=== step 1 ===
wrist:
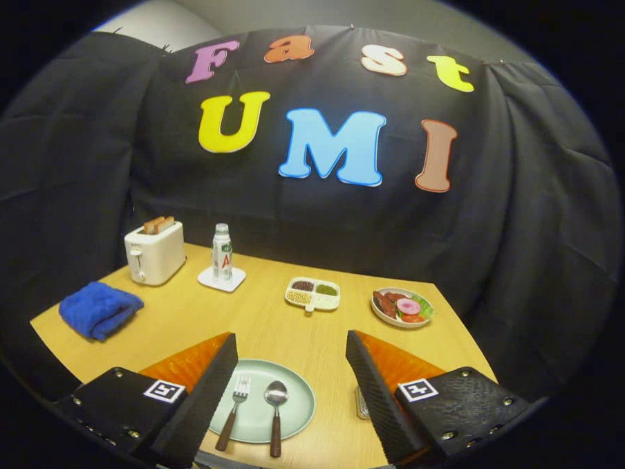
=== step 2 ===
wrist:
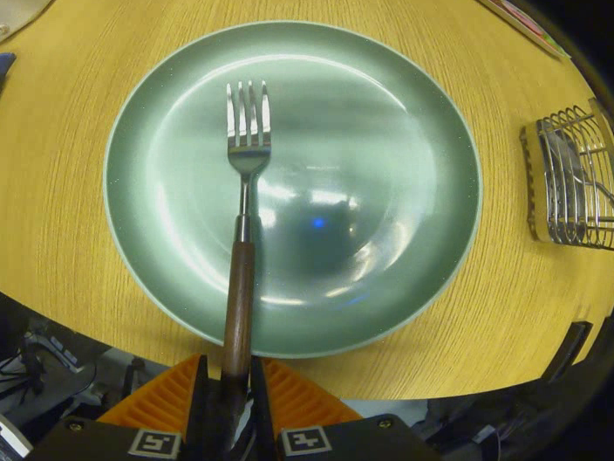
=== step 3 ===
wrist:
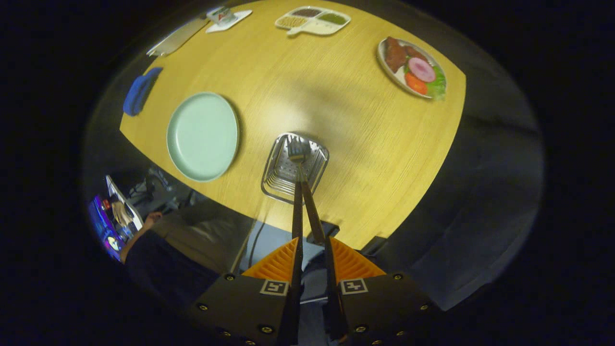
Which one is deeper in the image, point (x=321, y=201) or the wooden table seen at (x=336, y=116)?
Point (x=321, y=201)

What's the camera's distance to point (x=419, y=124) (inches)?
~10.7 inches

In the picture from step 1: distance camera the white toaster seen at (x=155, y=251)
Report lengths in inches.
~20.9 inches

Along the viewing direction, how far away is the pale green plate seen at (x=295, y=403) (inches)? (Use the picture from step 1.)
~10.8 inches

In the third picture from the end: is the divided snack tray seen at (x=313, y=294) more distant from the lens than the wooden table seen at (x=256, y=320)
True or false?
True

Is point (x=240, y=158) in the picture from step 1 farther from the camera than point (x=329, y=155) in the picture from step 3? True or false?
True

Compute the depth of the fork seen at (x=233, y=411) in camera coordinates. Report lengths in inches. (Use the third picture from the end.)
~9.1 inches

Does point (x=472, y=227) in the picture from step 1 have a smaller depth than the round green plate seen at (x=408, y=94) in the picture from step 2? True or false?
False

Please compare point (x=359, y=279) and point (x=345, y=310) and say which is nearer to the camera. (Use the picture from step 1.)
Point (x=345, y=310)

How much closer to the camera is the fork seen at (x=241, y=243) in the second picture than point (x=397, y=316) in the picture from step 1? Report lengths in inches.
17.4 inches

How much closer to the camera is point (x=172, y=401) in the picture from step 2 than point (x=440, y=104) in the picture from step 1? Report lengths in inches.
22.9 inches

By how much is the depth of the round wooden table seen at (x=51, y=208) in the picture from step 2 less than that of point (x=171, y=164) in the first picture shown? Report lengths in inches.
28.2 inches

